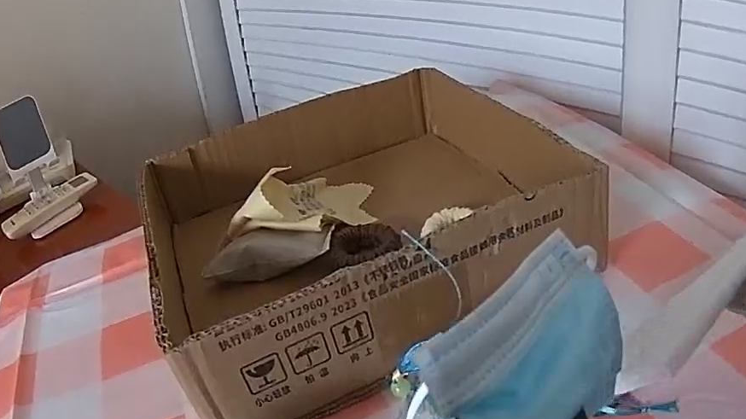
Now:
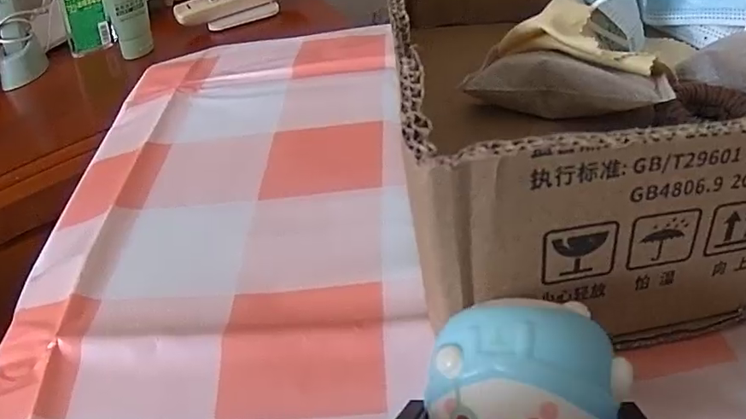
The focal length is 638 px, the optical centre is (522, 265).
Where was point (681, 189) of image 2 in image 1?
[303, 326]
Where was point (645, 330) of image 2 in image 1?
[330, 403]
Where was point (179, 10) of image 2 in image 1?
[6, 227]
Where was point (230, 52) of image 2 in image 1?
[56, 268]
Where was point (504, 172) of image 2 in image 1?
[205, 348]
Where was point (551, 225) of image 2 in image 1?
[241, 364]
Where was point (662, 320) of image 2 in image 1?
[336, 395]
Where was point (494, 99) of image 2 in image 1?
[224, 278]
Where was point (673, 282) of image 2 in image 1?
[329, 373]
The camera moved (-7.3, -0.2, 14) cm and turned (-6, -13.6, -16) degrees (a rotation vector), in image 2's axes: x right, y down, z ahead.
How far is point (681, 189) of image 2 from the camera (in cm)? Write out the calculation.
Match in image 1: (303, 326)
Lens distortion: too large to triangulate
Depth by eye ~ 15.9 cm
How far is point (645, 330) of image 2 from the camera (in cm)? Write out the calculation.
Match in image 1: (330, 403)
Lens distortion: too large to triangulate
Depth by eye ~ 19.7 cm
